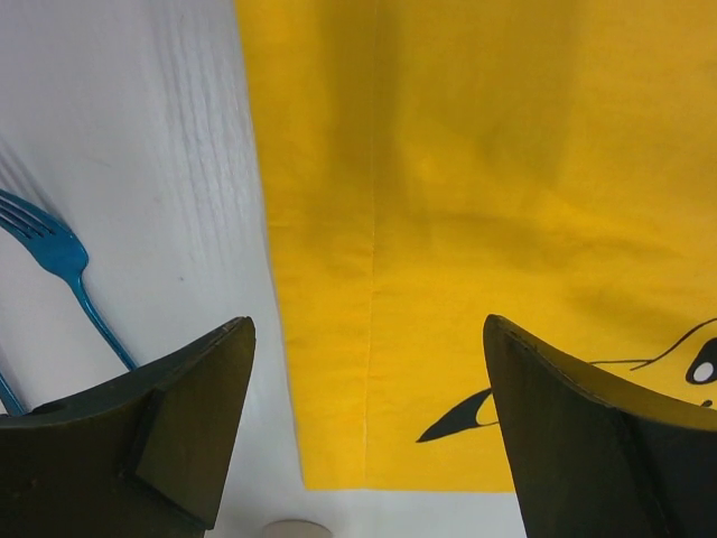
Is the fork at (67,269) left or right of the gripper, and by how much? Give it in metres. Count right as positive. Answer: -0.137
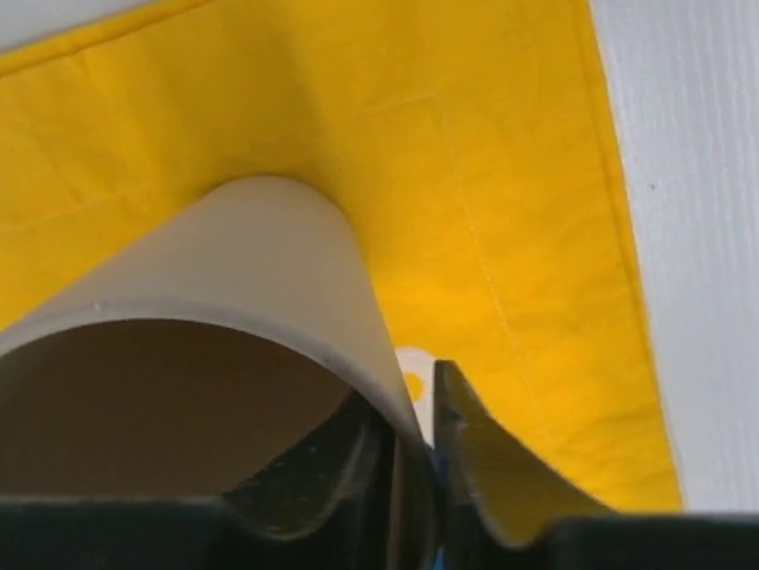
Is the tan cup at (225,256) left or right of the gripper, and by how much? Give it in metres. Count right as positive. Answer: -0.034
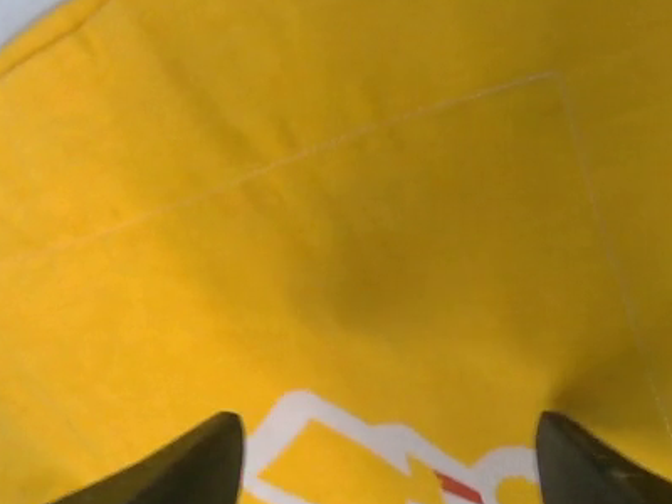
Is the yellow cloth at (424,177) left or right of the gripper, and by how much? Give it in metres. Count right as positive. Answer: 0.008
